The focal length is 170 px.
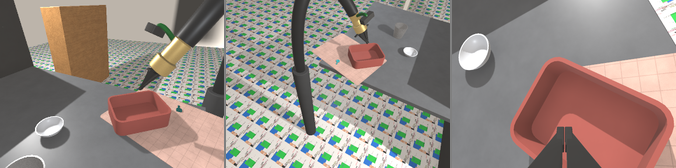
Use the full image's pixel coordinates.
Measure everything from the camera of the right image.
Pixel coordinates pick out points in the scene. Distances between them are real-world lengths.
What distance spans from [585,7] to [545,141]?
259 mm

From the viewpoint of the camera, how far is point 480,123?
0.344m

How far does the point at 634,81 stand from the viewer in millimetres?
257

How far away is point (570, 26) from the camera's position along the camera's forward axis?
1.052 feet

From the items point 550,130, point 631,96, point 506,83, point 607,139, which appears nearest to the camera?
point 631,96

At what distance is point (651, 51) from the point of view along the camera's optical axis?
0.851ft

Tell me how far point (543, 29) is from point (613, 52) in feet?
0.500

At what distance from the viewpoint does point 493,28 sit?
393 mm

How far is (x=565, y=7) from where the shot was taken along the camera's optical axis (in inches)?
13.21

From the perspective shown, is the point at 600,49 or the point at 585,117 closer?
the point at 585,117

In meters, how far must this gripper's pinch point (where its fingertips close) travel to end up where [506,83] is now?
0.222

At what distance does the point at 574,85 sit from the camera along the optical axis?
286 mm

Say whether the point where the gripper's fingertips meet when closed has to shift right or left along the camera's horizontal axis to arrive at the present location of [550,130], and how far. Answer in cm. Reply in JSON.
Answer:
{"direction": "left", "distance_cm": 2.4}

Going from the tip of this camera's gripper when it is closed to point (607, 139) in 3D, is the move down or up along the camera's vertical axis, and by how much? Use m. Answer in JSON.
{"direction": "down", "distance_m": 0.039}

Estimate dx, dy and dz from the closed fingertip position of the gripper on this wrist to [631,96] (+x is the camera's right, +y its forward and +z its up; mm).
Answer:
(88, 57, 28)

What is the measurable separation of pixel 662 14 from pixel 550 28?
994mm

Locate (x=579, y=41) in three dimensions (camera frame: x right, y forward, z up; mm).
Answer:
(28, 307, 78)

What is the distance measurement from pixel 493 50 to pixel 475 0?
0.173 m

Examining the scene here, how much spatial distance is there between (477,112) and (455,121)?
0.063m

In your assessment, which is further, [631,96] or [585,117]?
[585,117]

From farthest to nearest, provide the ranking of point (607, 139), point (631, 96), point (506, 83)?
point (506, 83), point (607, 139), point (631, 96)

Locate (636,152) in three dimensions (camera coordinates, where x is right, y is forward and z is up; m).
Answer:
(0.101, 0.232, -0.097)

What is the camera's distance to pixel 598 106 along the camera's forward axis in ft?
0.865

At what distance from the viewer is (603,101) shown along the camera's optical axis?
0.864ft

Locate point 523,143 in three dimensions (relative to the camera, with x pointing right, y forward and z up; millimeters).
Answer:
(-60, 241, -86)

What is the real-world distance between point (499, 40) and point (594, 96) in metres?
0.255

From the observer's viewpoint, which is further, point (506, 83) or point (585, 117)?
point (506, 83)
